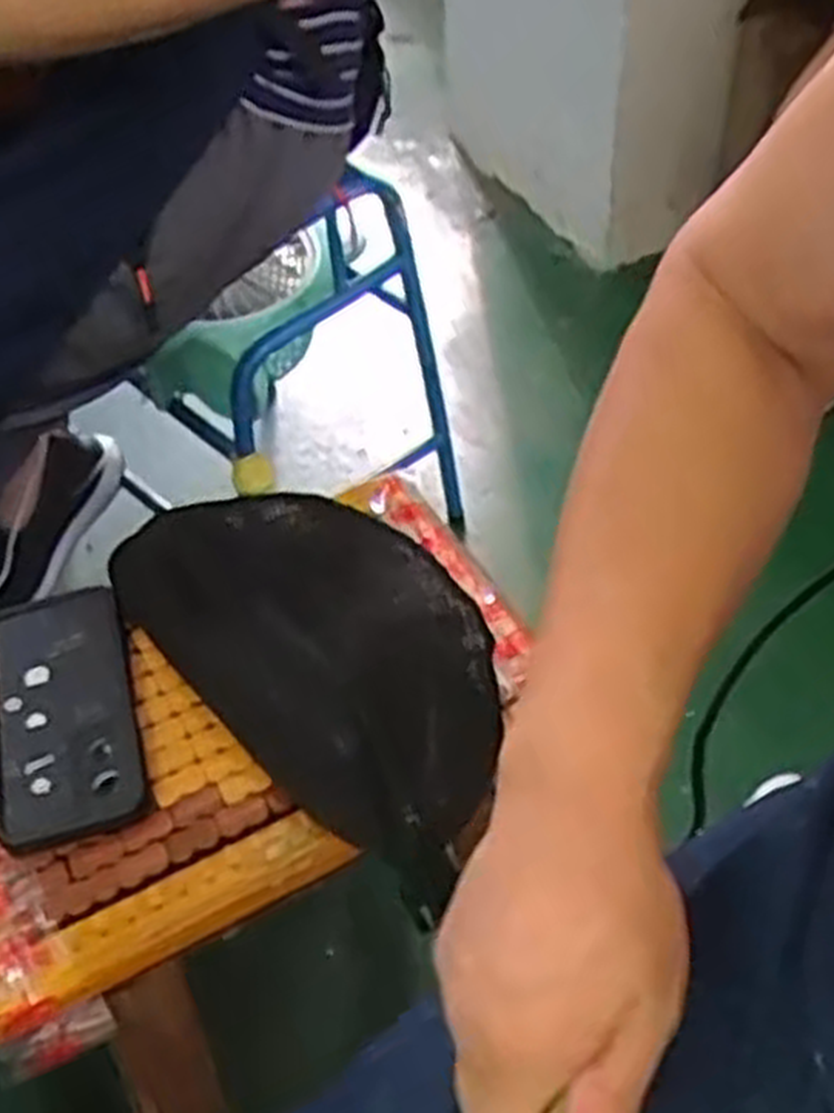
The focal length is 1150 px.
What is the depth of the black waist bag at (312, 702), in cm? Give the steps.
Endpoints: (116, 548), (446, 909)
Actual size ≈ 28.6 cm
Apparent size = √((446 − 116)² + (909 − 548)²) = 489 px
Depth = focal length × actual size / apparent size = 1150 × 28.6 / 489 = 67.3 cm
